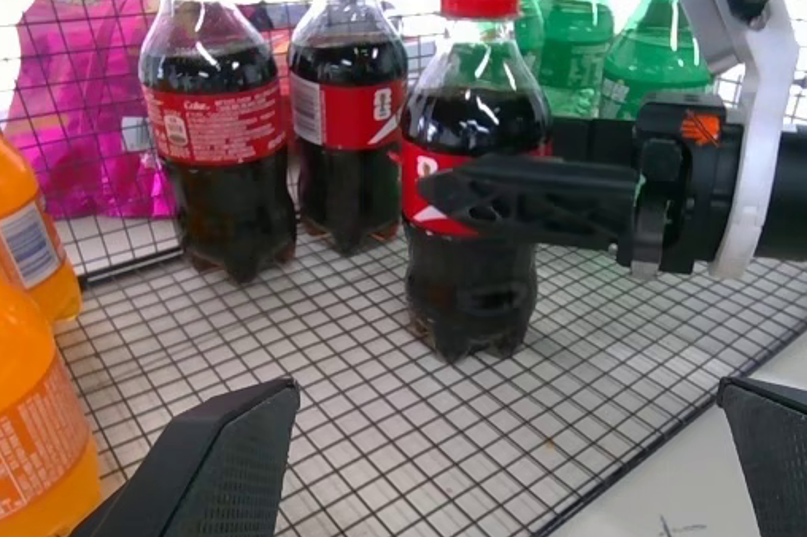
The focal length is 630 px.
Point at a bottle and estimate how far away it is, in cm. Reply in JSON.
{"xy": [207, 67], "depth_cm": 26.8}
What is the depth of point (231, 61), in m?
0.272
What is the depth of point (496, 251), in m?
0.256
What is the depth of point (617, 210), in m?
0.202
